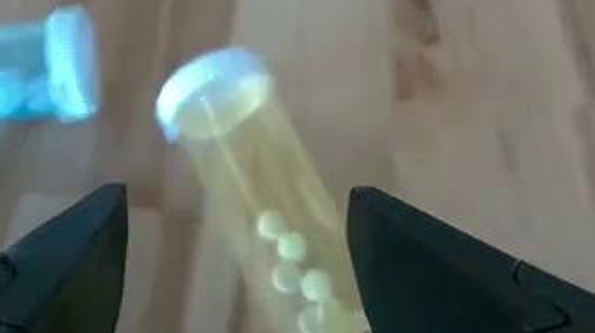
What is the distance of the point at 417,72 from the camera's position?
16.1 centimetres

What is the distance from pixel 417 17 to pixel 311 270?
0.081 metres

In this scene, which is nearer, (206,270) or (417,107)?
(206,270)

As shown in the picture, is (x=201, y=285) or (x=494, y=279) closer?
(x=494, y=279)

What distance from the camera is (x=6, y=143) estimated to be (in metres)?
0.138

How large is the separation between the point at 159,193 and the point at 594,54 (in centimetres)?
12.1

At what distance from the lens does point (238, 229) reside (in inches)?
5.30

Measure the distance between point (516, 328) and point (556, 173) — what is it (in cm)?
9.1

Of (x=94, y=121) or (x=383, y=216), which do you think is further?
(x=94, y=121)

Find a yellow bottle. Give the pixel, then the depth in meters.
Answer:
[267,227], 0.134 meters

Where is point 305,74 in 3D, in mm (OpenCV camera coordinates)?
(2, -25, 157)

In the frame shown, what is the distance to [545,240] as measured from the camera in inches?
5.56

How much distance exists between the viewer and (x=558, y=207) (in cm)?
14.6

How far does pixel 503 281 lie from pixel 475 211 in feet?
0.225

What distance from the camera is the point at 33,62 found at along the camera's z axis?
0.135m

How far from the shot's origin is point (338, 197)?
0.141 metres

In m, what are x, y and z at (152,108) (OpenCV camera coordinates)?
(-0.038, -0.015, 0.147)

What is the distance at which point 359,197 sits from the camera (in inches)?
4.19
